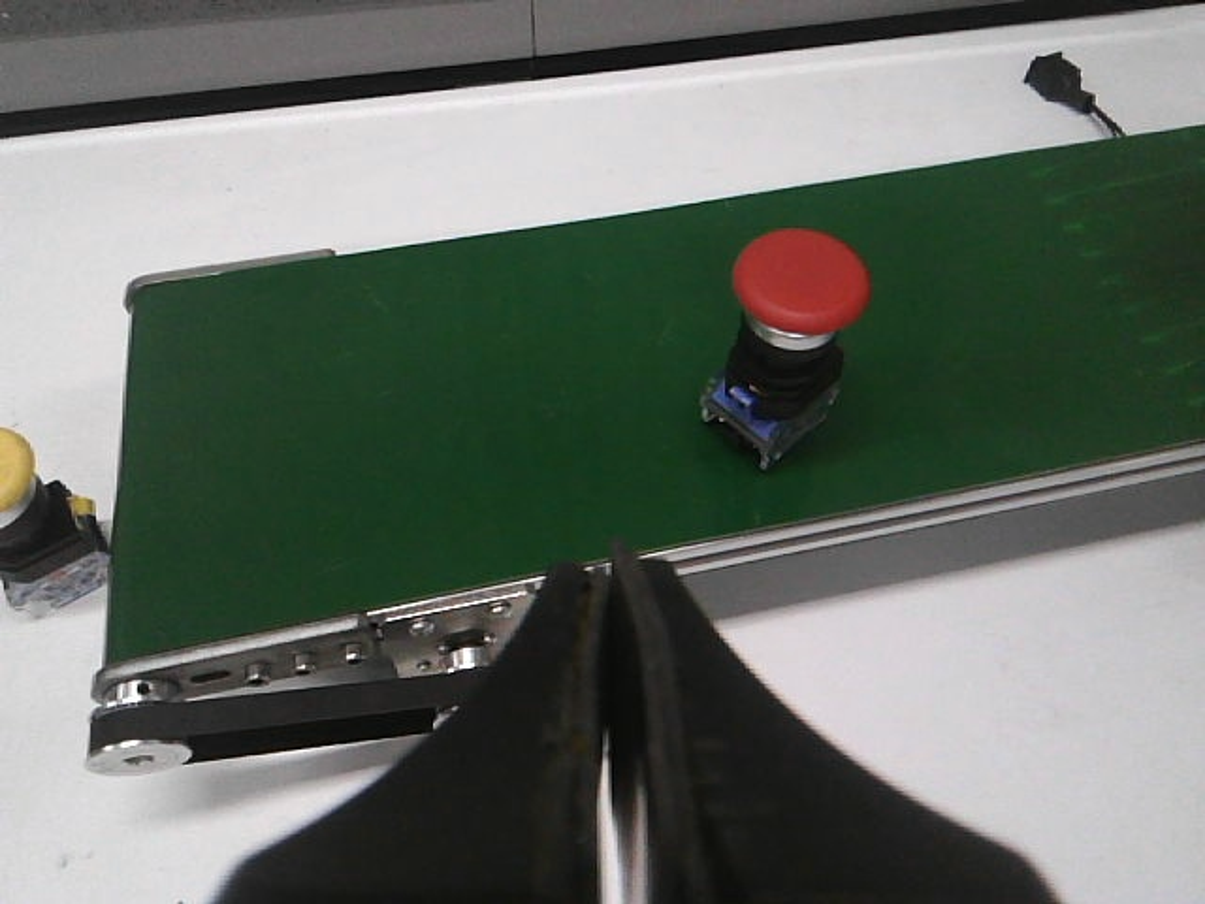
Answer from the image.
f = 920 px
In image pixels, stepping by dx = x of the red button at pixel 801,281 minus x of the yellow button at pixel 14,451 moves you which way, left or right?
right
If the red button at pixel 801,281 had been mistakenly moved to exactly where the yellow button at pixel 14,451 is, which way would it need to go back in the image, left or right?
right
